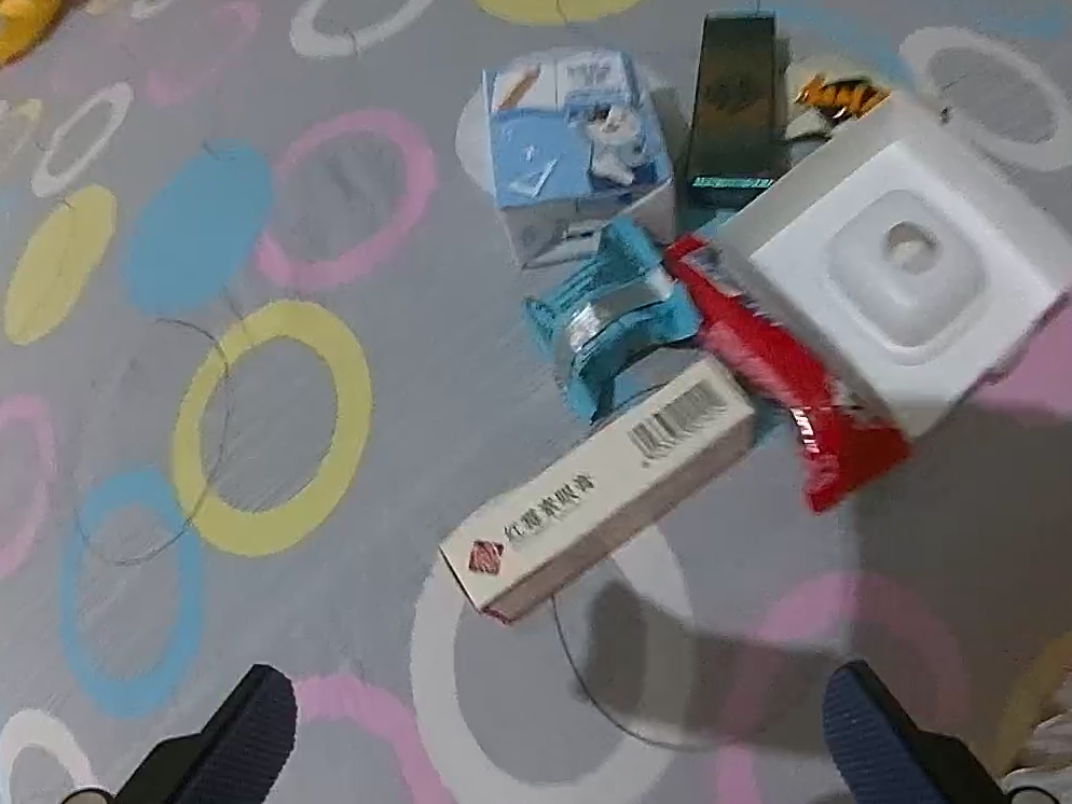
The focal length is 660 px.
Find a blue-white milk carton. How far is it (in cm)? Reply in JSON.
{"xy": [580, 153], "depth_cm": 21.4}
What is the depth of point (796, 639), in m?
0.198
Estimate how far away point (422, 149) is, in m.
0.277
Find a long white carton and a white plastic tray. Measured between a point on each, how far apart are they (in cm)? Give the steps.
Long white carton: at (602, 503), depth ~ 18.7 cm
White plastic tray: at (915, 261), depth ~ 19.6 cm
Offset across the image ~ 13.8 cm
Depth offset = 19.6 - 18.7 = 0.9 cm
Total distance = sqrt(offset across the image**2 + depth offset**2) = sqrt(13.8**2 + 0.9**2) = 13.8 cm
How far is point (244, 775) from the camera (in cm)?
9.0
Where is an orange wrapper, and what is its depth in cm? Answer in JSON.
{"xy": [839, 96], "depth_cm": 24.1}
